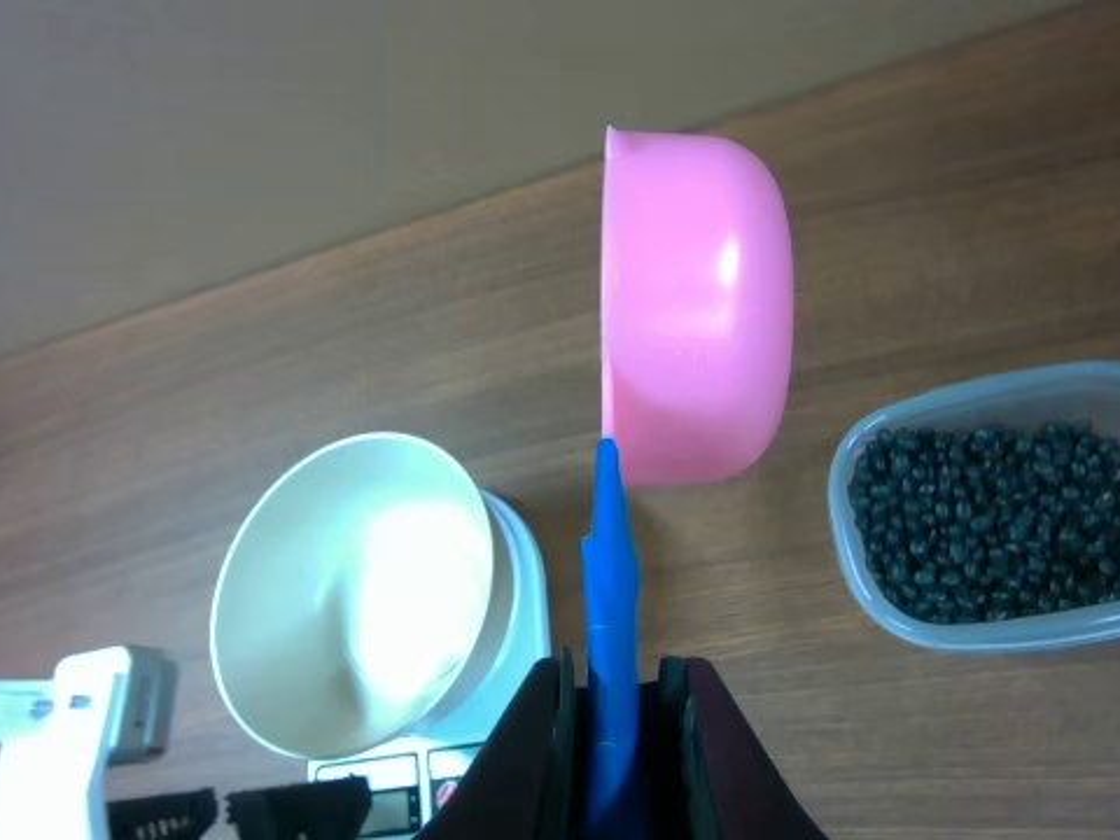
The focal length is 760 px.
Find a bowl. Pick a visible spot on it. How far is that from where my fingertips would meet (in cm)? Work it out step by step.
Where the fingertips would meet: at (625, 696), depth ≈ 9.5 cm
Bowl: at (1114, 395), depth ≈ 34.8 cm
Ahead = object depth − fingertip depth = 34.8 − 9.5 = 25.3 cm
Right of the fingertips ≈ 22.6 cm
Down from the fingertips ≈ -4.5 cm
Straight-line distance = √(ahead² + right² + down²) = √(25.3² + 22.6² + (-4.5)²) = 34.2 cm
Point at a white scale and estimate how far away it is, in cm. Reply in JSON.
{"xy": [414, 768], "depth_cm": 41.8}
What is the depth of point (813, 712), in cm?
38.9
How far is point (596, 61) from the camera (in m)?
0.518
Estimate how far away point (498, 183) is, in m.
0.610
